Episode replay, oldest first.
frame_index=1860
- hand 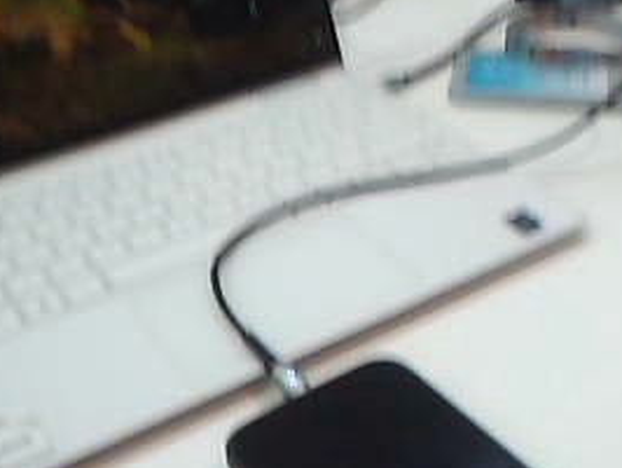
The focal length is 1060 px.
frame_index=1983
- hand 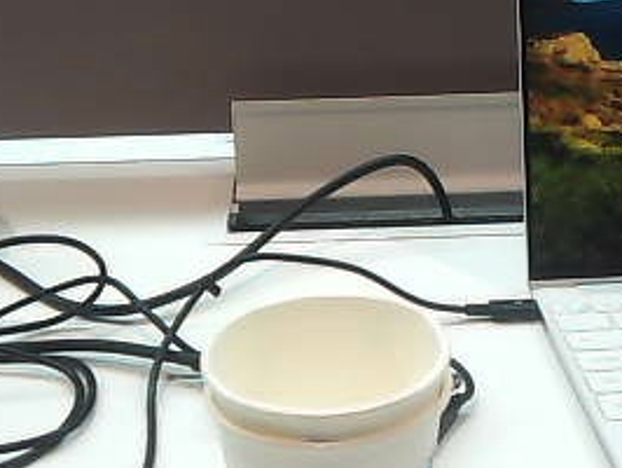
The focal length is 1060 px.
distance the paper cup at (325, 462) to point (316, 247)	331 mm
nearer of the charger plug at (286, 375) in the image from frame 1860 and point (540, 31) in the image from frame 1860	the charger plug at (286, 375) in the image from frame 1860
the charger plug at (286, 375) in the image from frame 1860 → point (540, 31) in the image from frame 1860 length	361 mm
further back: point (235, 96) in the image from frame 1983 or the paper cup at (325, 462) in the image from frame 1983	point (235, 96) in the image from frame 1983
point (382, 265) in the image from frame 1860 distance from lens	472 mm
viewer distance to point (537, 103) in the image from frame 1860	600 mm
